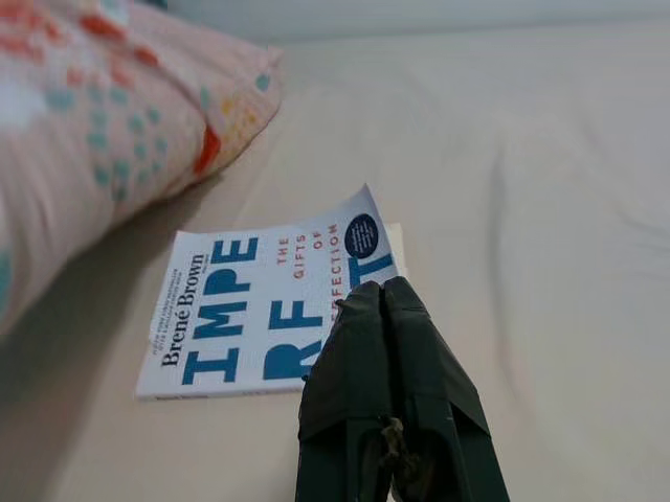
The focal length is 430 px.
<question>Looking at this photo, what's the depth of the spot at (193, 272)? Answer in a sentence.</question>
<answer>I'd say 36.8 cm.</answer>
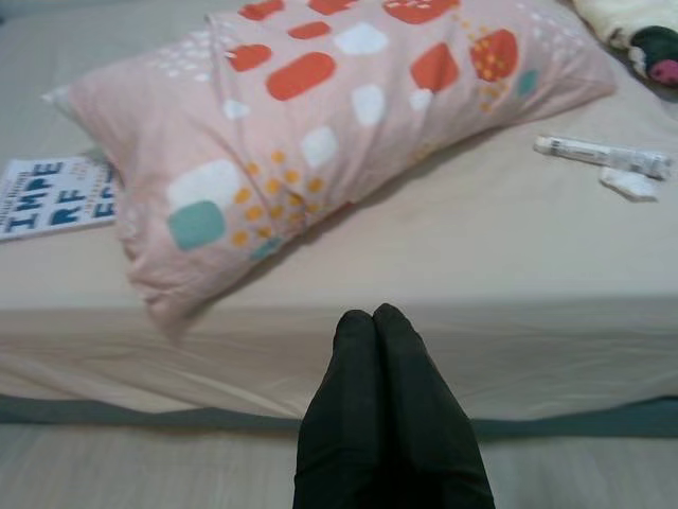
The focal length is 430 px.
<question>Looking at this photo, what's the depth of the spot at (85, 375)? Answer in a sentence.</question>
<answer>I'd say 59.9 cm.</answer>
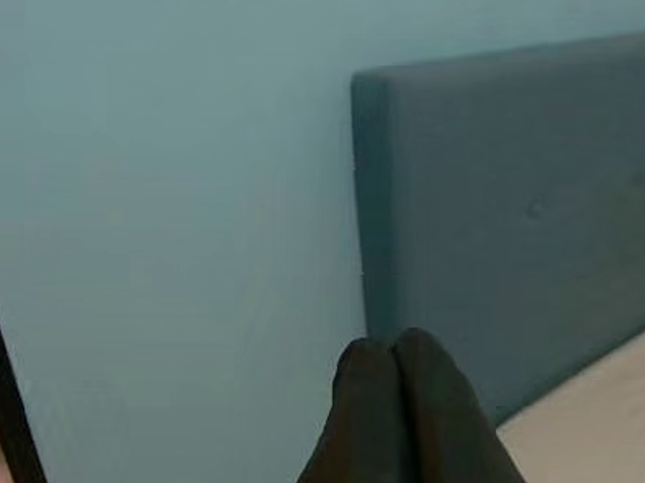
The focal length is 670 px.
<question>Looking at this photo, what's the depth of the spot at (92, 465)? Answer in a sentence.</question>
<answer>I'd say 75.9 cm.</answer>
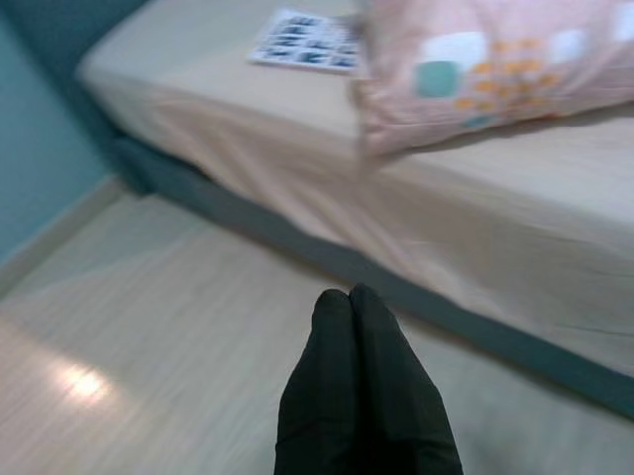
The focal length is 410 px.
<question>Looking at this photo, what's the depth of the spot at (331, 17)? Answer in a sentence.</question>
<answer>I'd say 75.7 cm.</answer>
